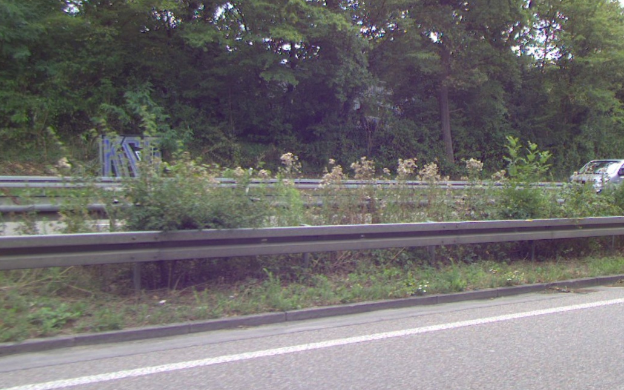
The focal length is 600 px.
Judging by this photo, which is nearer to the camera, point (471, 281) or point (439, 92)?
point (471, 281)

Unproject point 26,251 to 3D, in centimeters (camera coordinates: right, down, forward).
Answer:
(-262, 49, 564)

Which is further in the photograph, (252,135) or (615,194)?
(252,135)

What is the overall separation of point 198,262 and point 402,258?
8.66ft

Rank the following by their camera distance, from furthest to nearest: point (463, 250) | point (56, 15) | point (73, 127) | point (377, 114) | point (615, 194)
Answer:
point (377, 114)
point (73, 127)
point (56, 15)
point (615, 194)
point (463, 250)

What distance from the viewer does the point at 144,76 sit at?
23.8 m

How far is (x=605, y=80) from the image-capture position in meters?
37.0

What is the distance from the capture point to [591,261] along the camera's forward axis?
877 centimetres

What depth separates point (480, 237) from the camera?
9.03 metres

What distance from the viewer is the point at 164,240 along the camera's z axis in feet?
20.5

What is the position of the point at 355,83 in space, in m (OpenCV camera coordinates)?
(2.02, -4.90, 27.15)

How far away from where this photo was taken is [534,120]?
104 feet

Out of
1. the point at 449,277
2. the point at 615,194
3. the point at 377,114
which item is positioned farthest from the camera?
the point at 377,114

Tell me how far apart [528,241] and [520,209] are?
25.1 inches

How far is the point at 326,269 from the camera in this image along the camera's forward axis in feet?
24.5

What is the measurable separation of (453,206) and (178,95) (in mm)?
19698

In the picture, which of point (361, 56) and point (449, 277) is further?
point (361, 56)

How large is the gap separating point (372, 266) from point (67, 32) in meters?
19.0

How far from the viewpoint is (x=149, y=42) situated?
2899cm

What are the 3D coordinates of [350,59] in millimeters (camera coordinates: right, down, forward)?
(1515, -5083, 22956)

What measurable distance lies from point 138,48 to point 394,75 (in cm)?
1437

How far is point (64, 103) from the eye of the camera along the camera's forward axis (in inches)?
890

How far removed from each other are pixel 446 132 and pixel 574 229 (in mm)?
21431
